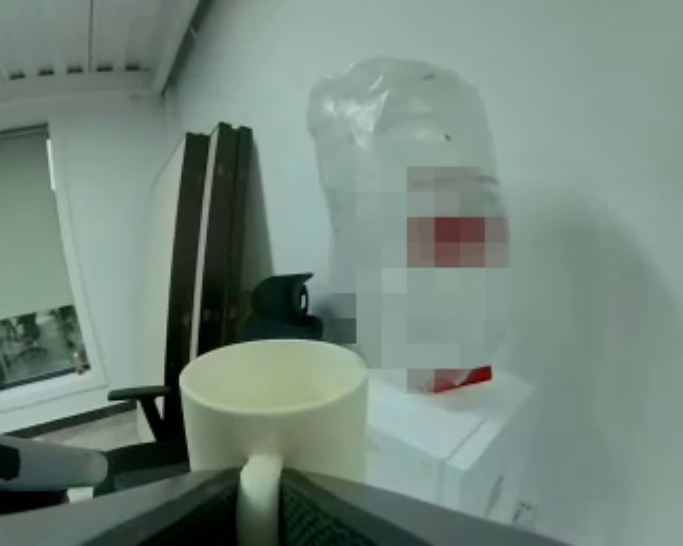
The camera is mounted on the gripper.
Q: camera to pixel (32, 395) distance pls
(Unit: m) Round it. Leave out the unit.
A: 1.5
Q: Pixel (157, 55) is how far from the camera? (Unit: m) Round it. Leave out the unit.
A: 1.9
Q: Estimate how far from the lens pixel (152, 36) is. (Unit: m) Round it. Leave out the unit.
A: 1.7
Q: Is the handle near (258, 525) or pixel (112, 378) the nearer one?
A: handle near (258, 525)
Q: Tell me how far it is between the handle near (258, 525) and pixel (452, 380). (Unit: m) Round it. Leave out the unit.
A: 0.4
Q: i need the depth for pixel (452, 380)
(Unit: m) Round it. Leave out the unit.
A: 0.4
Q: How far from the camera would you say pixel (188, 79) is? (Unit: m) Round it. Leave out the unit.
A: 1.8
Q: Calculate the distance from pixel (112, 378) to pixel (32, 395). (Unit: m) Round it. Leave out the unit.
A: 0.6
